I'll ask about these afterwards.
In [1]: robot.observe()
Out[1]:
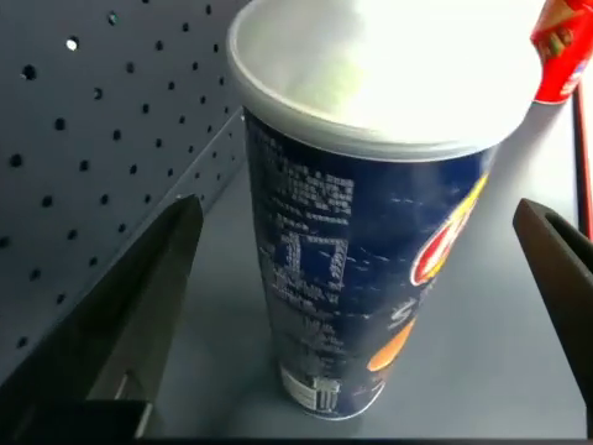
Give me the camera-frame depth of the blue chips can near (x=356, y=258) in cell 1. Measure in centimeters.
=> Roughly 10.6 cm
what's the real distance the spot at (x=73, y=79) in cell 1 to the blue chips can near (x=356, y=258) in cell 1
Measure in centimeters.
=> Roughly 17.8 cm
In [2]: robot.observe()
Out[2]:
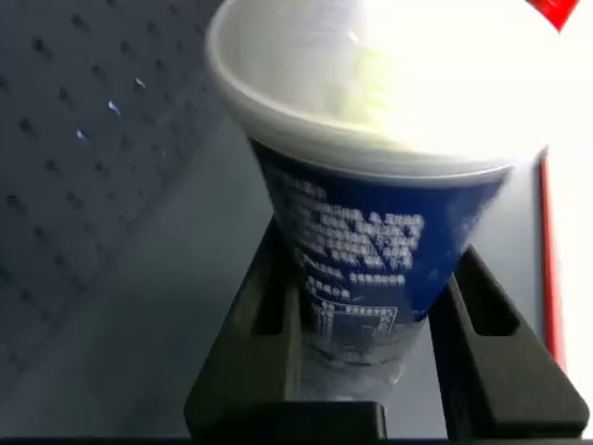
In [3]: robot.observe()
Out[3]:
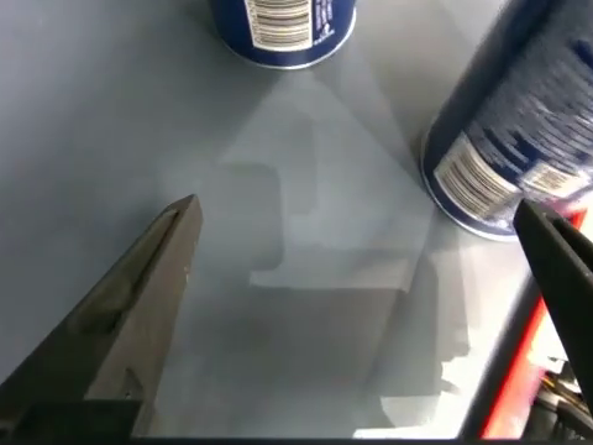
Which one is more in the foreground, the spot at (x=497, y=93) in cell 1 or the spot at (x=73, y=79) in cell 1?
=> The spot at (x=497, y=93) in cell 1
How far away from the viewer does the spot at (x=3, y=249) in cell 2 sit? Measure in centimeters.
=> Roughly 21.3 cm
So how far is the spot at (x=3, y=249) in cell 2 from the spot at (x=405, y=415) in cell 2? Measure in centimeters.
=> Roughly 22.9 cm
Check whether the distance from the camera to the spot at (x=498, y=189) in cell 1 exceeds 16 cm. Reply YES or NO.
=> YES
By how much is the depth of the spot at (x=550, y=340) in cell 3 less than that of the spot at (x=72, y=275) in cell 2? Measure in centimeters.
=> 10.6 cm
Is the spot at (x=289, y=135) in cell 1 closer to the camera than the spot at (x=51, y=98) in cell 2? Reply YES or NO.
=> YES
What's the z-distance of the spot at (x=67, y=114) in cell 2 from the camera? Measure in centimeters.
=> Roughly 23.3 cm
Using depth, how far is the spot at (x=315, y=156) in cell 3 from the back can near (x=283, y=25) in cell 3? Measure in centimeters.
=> Roughly 5.4 cm
